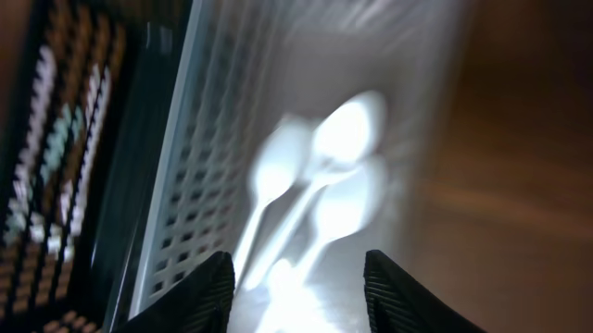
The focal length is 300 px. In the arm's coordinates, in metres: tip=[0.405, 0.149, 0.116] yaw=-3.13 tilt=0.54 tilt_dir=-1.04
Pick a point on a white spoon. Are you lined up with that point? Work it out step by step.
White spoon: at (350, 199)
Going straight down, the gripper lands at: (342, 222)
Gap right in the picture: about 0.006 m
Gap up in the picture: about 0.016 m
Picture right, in the arm's axes = (cos(yaw), sin(yaw)) = (cos(-3.13), sin(-3.13)) = (-1.000, -0.012)
Picture up, in the arm's axes = (-sin(yaw), cos(yaw)) = (0.012, -1.000)
Move = gap right * picture right + gap up * picture up = 0.006 * (-1.000, -0.012) + 0.016 * (0.012, -1.000) = (-0.006, -0.016) m
New position = tip + move = (0.405, 0.149) + (-0.006, -0.016) = (0.399, 0.133) m
Length of the move = sqrt((-0.006)^2 + (-0.016)^2) = 0.017 m
Lined up (within 0.02 m)? 0.017 < 0.02, so yes
